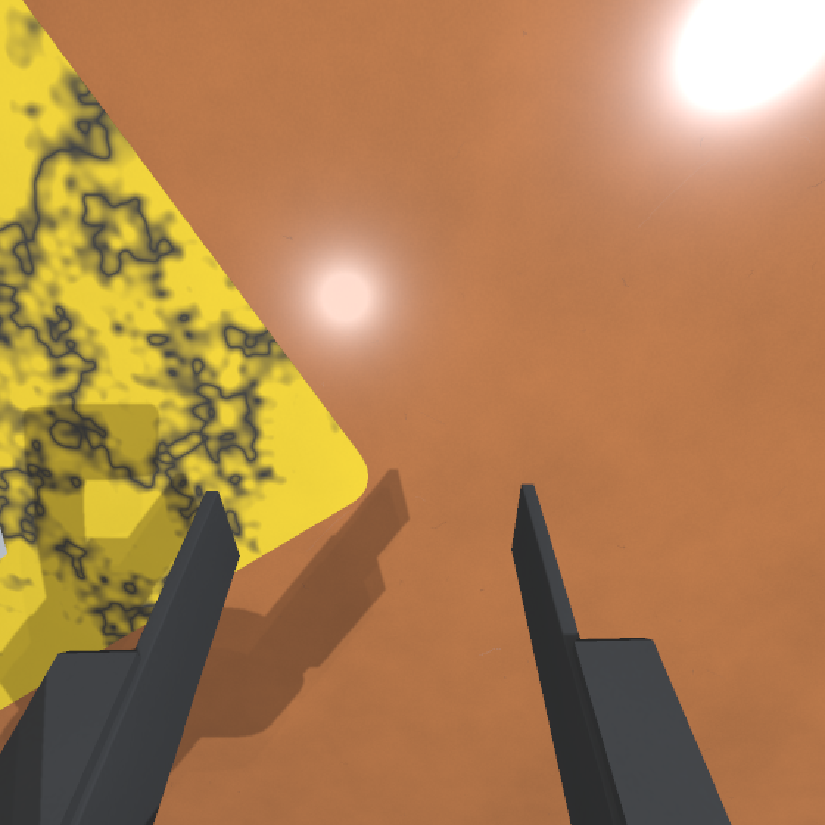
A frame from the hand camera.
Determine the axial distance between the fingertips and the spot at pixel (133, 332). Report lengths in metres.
The approach depth from the fingertips to the spot at pixel (133, 332) is about 0.070 m.
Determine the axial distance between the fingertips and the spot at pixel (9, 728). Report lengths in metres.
The approach depth from the fingertips to the spot at pixel (9, 728) is about 0.022 m.
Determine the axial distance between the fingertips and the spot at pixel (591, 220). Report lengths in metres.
The approach depth from the fingertips to the spot at pixel (591, 220) is about 0.073 m.
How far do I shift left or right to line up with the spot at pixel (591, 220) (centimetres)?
The left/right gap between the gripper fingers and the spot at pixel (591, 220) measures 6.5 cm right.
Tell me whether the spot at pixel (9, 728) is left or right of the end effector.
Measured against the claw, the spot at pixel (9, 728) lies left.
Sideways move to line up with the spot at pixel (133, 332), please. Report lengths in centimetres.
In the left-right direction, the spot at pixel (133, 332) is displaced from the claw by 8.3 cm left.
